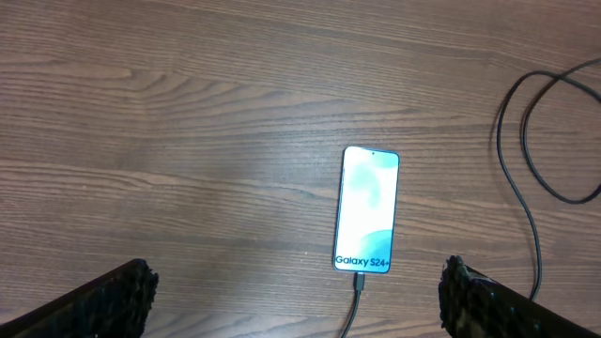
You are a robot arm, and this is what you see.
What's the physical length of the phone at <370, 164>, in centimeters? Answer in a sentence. Along its longest axis, the phone at <370, 164> measures 15.8 centimeters.
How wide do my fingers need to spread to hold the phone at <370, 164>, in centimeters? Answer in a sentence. Measured across, the phone at <370, 164> comes to 7.4 centimeters.
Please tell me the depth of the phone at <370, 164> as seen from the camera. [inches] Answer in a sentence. The estimated depth of the phone at <370, 164> from the camera is 15.7 inches.
